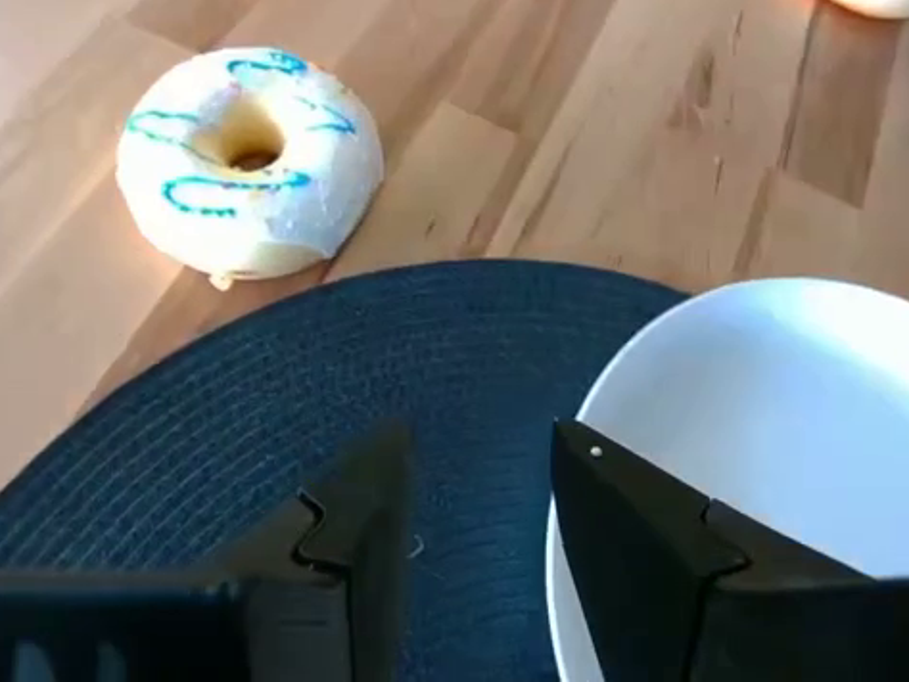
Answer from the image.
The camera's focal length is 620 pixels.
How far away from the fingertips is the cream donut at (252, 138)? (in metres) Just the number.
0.153

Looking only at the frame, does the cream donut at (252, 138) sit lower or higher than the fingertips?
higher

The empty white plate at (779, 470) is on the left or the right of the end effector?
right

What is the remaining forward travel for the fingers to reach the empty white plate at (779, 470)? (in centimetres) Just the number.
8.5

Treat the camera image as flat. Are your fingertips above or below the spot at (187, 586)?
above

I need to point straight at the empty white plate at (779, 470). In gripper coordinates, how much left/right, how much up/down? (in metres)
right: 0.104, then down: 0.056

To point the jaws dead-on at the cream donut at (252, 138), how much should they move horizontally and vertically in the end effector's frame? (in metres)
left: 0.074, then up: 0.049

